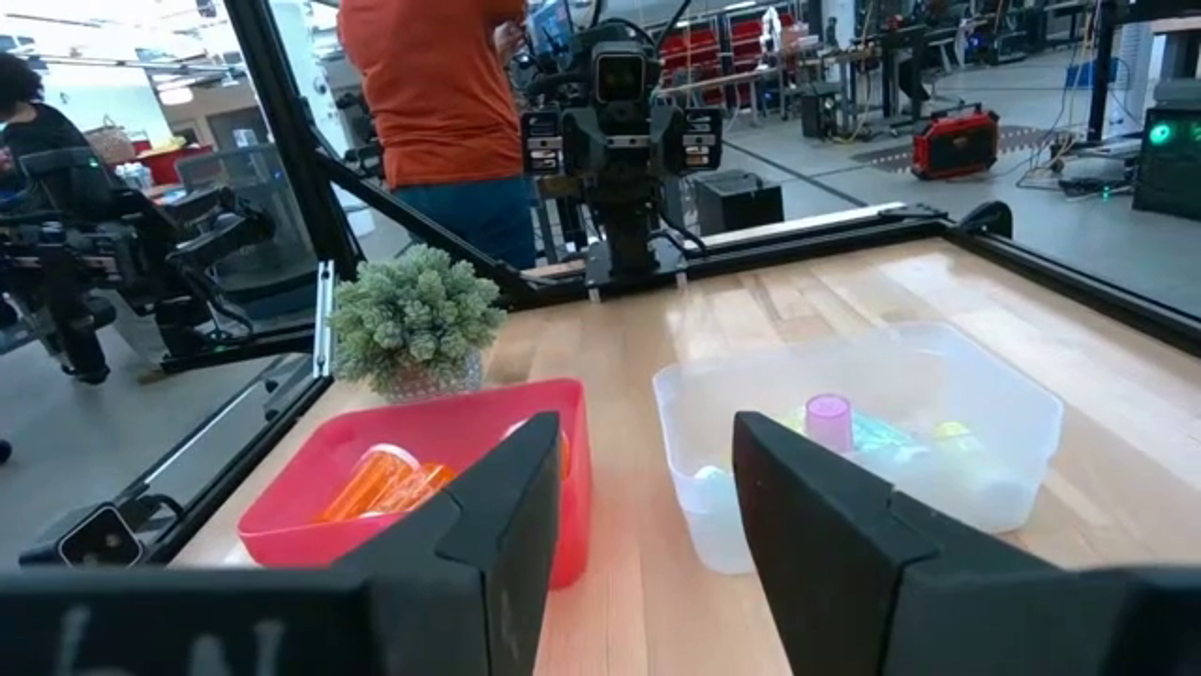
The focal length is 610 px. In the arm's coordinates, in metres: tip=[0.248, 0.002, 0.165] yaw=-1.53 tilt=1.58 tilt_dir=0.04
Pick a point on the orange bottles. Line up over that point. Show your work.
Orange bottles: pixel (376, 485)
Going straight down, the gripper lands: below the picture
Error right in the picture ≈ -0.175 m
Error up in the picture ≈ 0.218 m
Picture right, in the arm's axes = (cos(yaw), sin(yaw)) = (cos(-1.53), sin(-1.53)) = (0.041, -0.999)
Picture up, in the arm's axes = (-sin(yaw), cos(yaw)) = (0.999, 0.041)
Move = error right × picture right + error up × picture up = -0.175 × (0.041, -0.999) + 0.218 × (0.999, 0.041) = (0.211, 0.184) m
Goal = tip + move = (0.248, 0.002) + (0.211, 0.184) = (0.459, 0.186) m
Length of the move = √(0.211² + 0.184²) = 0.280 m
Lined up already (within 0.02 m)? 0.280 ≥ 0.02, so no
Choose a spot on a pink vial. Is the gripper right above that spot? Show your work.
Pink vial: pixel (828, 417)
Going straight down, the gripper lands: below the picture
Error right in the picture ≈ 0.088 m
Error up in the picture ≈ 0.187 m
Picture right, in the arm's axes = (cos(yaw), sin(yaw)) = (cos(-1.53), sin(-1.53)) = (0.041, -0.999)
Picture up, in the arm's axes = (-sin(yaw), cos(yaw)) = (0.999, 0.041)
Move = error right × picture right + error up × picture up = 0.088 × (0.041, -0.999) + 0.187 × (0.999, 0.041) = (0.190, -0.080) m
Goal = tip + move = (0.248, 0.002) + (0.190, -0.080) = (0.438, -0.078) m
Length of the move = √(0.190² + (-0.080)²) = 0.206 m
Lined up (within 0.02 m)? 0.206 ≥ 0.02, so no
